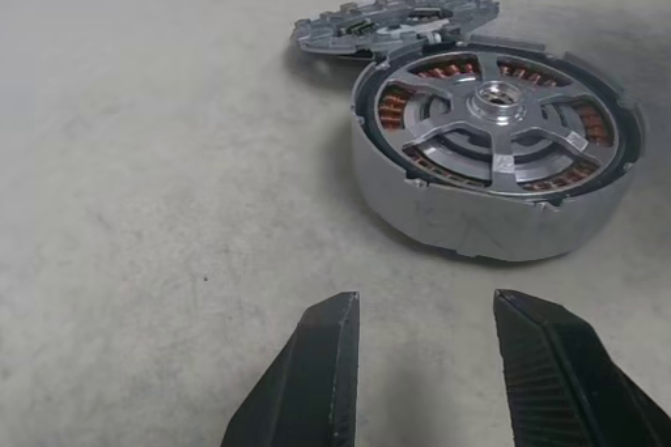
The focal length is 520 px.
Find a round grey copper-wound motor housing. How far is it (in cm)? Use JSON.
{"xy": [496, 148], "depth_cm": 15.0}
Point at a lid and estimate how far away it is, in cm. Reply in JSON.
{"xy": [383, 25], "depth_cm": 20.8}
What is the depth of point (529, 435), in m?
0.094
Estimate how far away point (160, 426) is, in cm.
11.8
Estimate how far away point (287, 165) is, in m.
0.178
